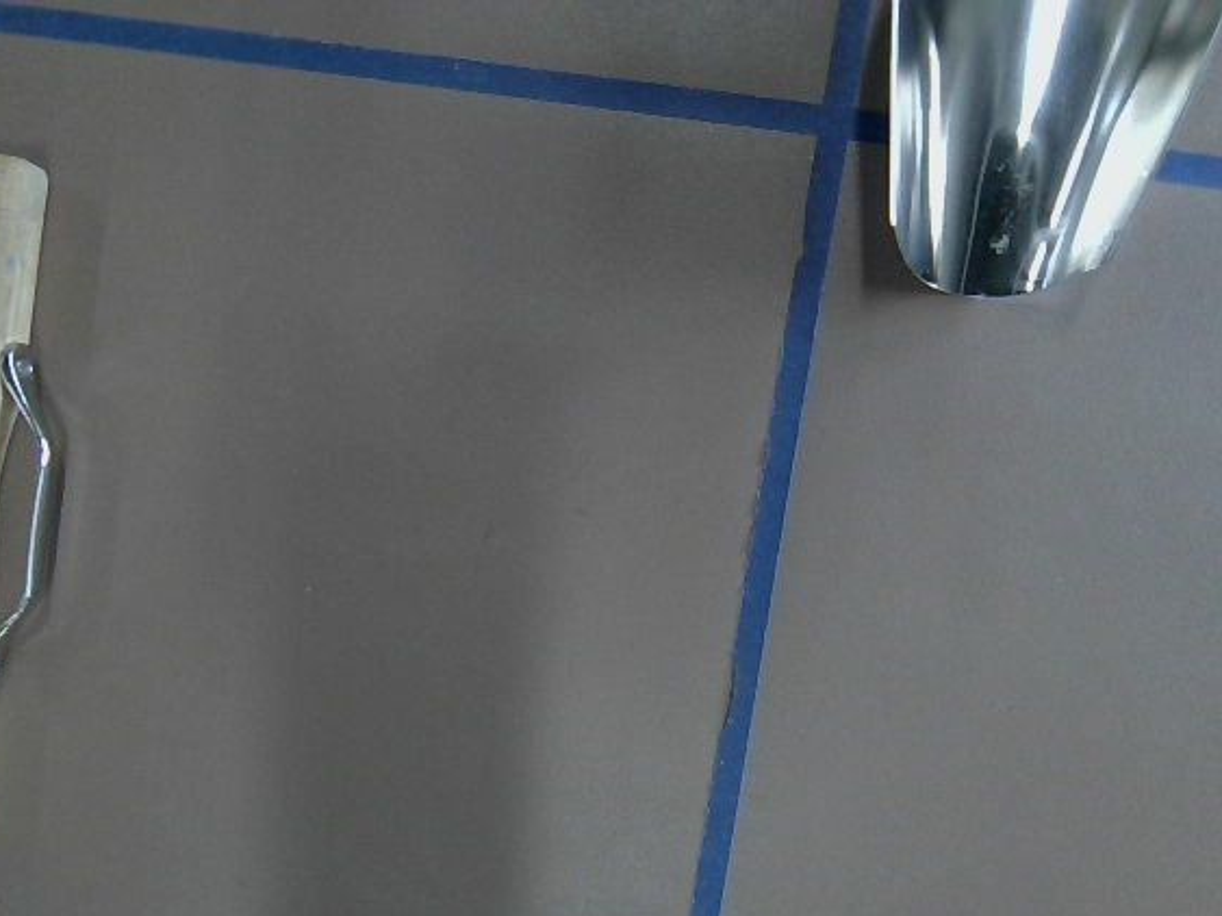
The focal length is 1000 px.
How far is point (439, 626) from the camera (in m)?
0.358
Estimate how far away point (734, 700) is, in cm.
35.4
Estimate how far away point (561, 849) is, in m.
0.361
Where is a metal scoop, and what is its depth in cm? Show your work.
Position in the image: (1029, 131)
Opposite edges: (888, 148), (1166, 148)
Span in pixels = 1166 − 888 = 278 px
Physical span ≈ 8.7 cm
Depth = focal length × physical span ÷ span in pixels = 1000 × 8.7 ÷ 278 = 31.3 cm
